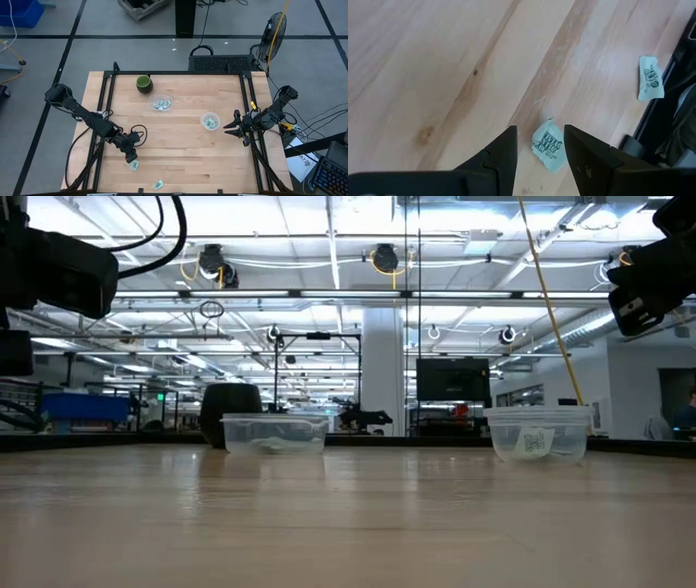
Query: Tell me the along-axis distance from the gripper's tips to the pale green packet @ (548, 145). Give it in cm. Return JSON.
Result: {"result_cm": 5}
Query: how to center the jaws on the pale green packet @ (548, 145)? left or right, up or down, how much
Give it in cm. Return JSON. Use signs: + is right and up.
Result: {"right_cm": 1, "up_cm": -5}
